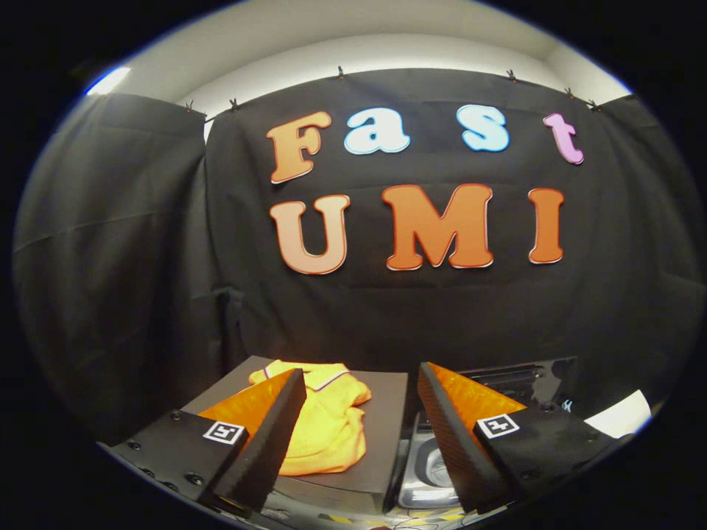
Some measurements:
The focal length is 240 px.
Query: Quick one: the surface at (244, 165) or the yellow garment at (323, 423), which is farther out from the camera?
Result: That would be the surface at (244, 165).
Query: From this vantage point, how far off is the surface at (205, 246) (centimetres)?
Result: Somewhere near 90.5cm.
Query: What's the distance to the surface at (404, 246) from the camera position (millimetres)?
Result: It's 823mm away.
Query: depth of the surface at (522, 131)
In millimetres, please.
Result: Looks like 622mm.
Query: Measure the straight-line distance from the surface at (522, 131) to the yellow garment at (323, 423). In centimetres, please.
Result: Best guess: 117.6cm.
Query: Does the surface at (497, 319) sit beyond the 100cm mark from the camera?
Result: No
